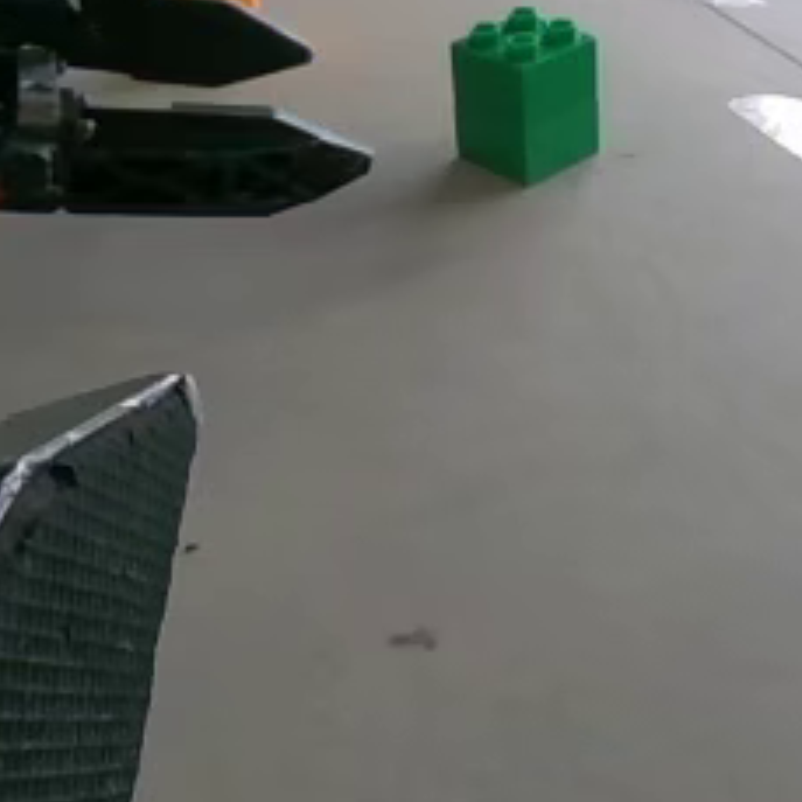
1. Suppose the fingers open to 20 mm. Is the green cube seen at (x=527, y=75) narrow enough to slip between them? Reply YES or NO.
NO
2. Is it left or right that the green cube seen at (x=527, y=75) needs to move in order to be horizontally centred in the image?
Left
